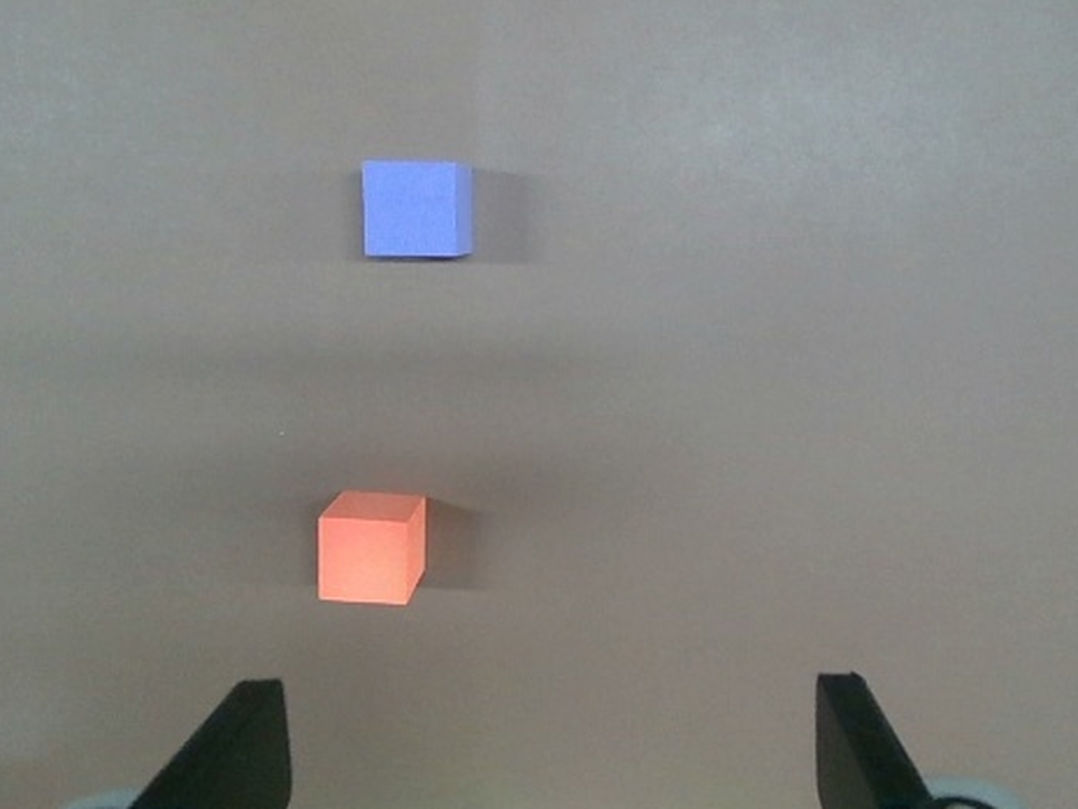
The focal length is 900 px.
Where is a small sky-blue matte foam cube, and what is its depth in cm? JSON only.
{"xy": [417, 203], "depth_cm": 57.7}
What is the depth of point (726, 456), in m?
0.66
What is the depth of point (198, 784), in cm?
11.7
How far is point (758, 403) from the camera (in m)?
0.65
